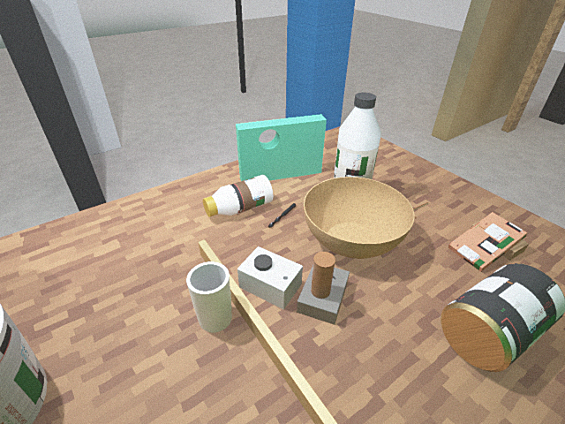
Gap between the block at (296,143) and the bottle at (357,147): 0.055 metres
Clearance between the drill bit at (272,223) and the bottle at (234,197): 0.027 metres
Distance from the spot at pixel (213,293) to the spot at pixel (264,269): 0.085 metres
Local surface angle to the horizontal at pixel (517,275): 20 degrees
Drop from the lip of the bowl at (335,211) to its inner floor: 0.060 metres
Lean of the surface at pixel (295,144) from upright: 0 degrees
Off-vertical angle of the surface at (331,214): 45 degrees
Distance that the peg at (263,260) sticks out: 0.006 metres
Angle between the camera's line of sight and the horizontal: 38 degrees
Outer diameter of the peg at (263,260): 0.023 metres
